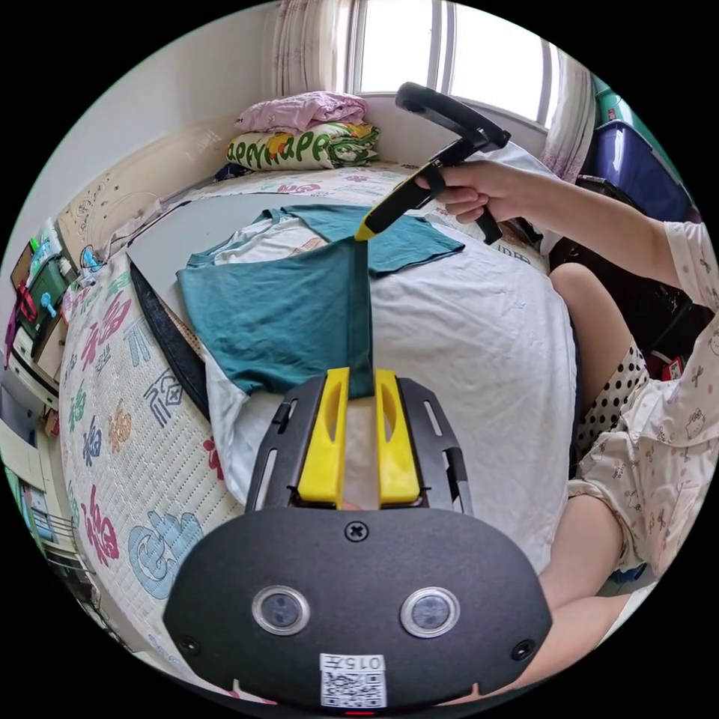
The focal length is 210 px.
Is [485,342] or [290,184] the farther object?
[290,184]

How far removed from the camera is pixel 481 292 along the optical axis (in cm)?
37.8

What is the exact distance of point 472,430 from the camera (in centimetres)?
24.4

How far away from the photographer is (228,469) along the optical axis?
212 millimetres

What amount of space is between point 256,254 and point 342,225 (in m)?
0.24

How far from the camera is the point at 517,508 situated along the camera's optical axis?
0.625 feet

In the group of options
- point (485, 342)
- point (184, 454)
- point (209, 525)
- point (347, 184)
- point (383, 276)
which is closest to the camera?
point (209, 525)

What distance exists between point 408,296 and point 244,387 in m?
0.30

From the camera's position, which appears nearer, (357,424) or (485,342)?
(357,424)

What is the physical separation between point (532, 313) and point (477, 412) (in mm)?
305

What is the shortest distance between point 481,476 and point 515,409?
11.4 centimetres

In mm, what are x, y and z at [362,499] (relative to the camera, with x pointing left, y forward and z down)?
(-2, 213, 150)

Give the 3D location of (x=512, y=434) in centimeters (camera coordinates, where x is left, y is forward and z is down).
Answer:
(-20.9, 23.9, 9.4)

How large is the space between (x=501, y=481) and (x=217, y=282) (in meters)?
0.60

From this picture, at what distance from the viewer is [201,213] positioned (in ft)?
2.29

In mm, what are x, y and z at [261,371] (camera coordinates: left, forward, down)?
(135, 264, 5)

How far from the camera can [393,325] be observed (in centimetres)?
32.4

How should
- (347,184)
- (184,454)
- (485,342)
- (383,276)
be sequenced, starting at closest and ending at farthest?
(184,454) → (485,342) → (383,276) → (347,184)

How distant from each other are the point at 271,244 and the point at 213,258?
0.16 metres

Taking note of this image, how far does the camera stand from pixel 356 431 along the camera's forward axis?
0.24 meters

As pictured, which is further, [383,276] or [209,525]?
[383,276]

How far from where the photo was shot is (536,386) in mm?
276

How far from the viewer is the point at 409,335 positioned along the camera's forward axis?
0.32 m
